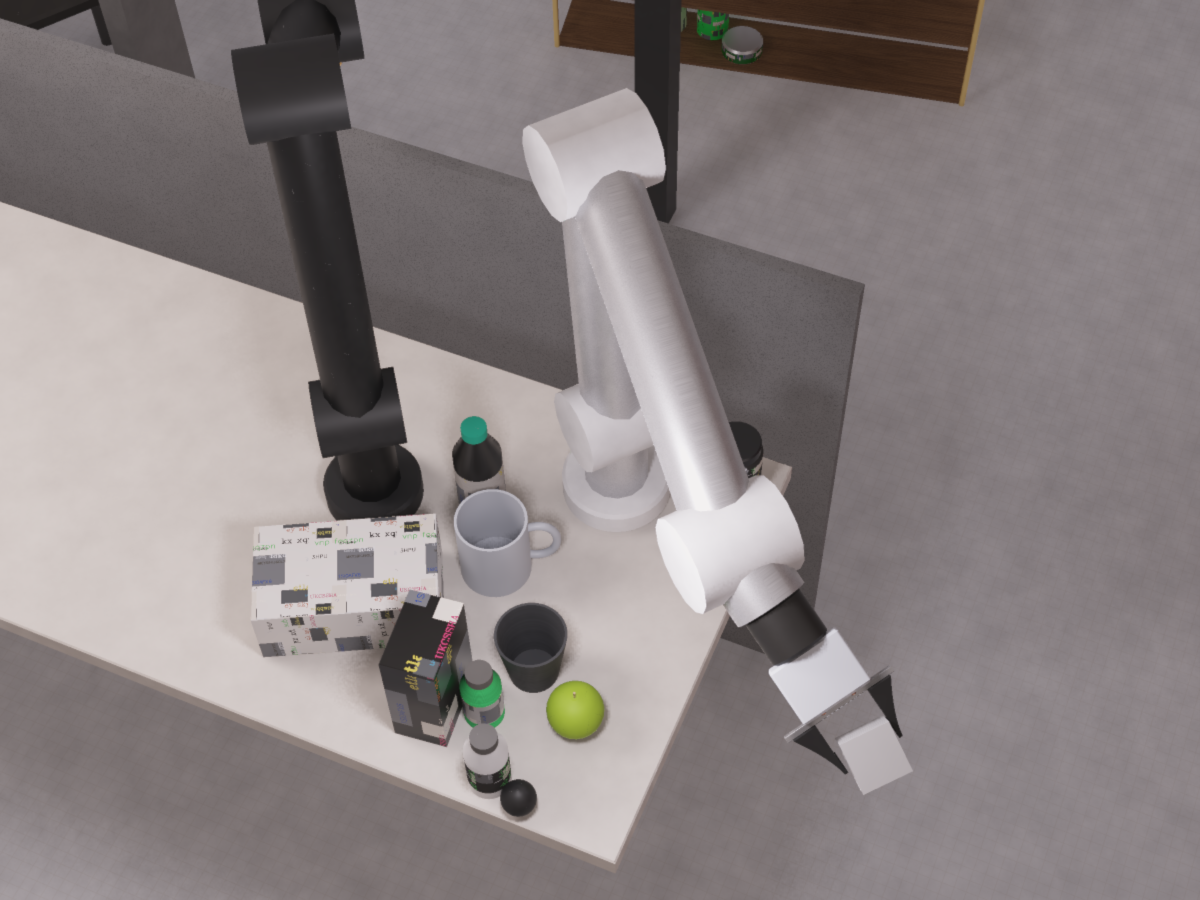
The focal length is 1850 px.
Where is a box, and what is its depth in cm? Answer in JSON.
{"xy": [339, 581], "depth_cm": 206.7}
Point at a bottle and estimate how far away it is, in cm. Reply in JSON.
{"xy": [477, 459], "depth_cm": 209.9}
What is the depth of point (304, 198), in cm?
181.1
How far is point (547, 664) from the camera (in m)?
2.010
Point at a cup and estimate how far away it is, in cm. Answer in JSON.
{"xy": [531, 645], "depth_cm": 210.2}
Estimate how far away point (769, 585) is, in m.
1.732
